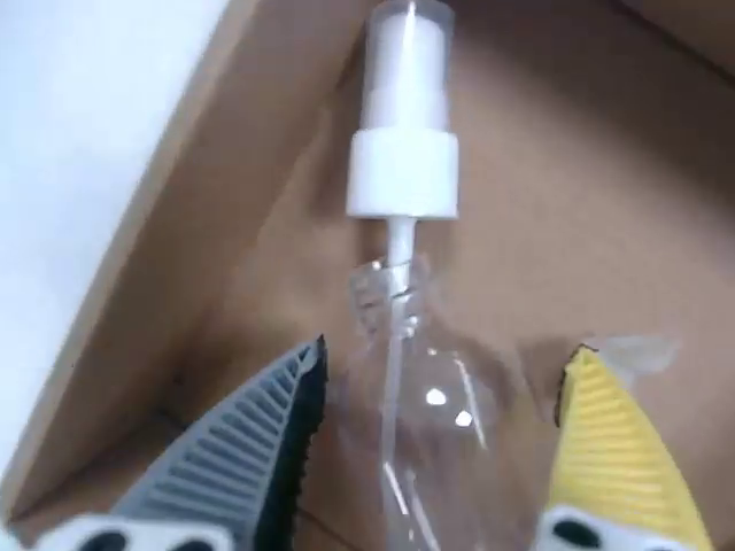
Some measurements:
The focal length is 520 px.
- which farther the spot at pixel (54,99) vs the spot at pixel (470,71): spot at pixel (54,99)
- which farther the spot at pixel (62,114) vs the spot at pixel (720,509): spot at pixel (62,114)
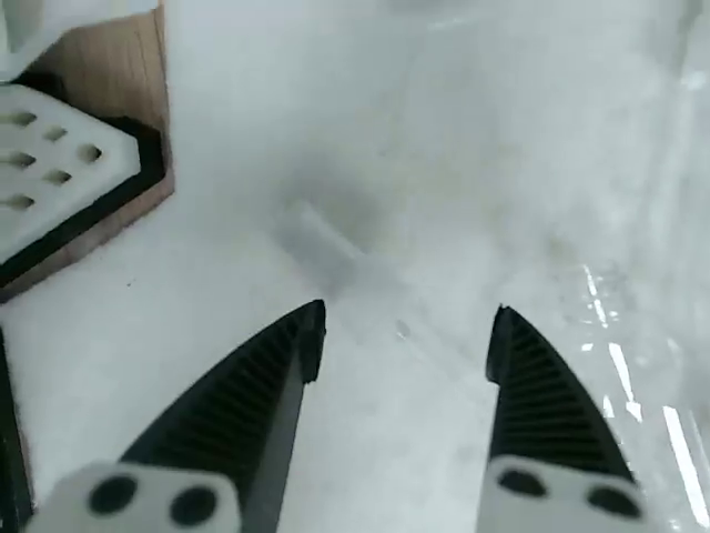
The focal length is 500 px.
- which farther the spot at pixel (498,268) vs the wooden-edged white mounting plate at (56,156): spot at pixel (498,268)
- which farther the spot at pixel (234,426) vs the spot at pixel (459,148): spot at pixel (459,148)
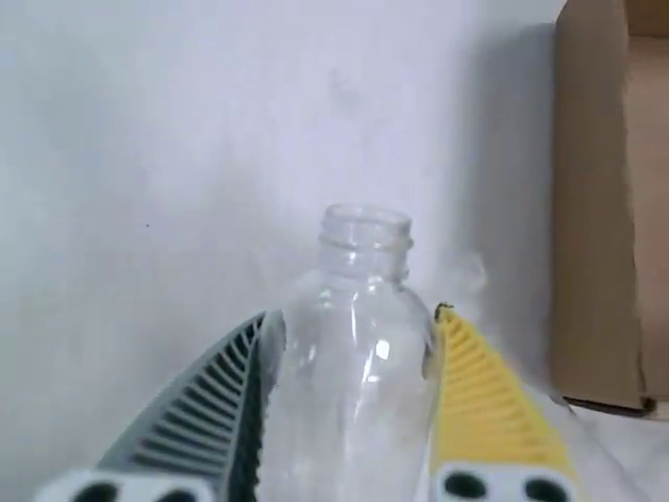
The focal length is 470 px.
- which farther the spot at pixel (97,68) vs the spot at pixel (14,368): spot at pixel (97,68)
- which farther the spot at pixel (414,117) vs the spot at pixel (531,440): spot at pixel (414,117)
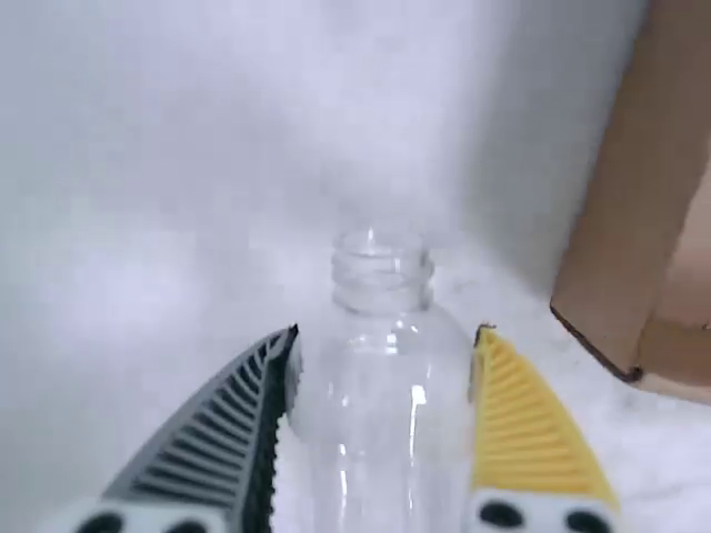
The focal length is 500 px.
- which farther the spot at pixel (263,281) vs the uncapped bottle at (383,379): spot at pixel (263,281)
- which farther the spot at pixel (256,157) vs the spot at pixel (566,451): spot at pixel (256,157)
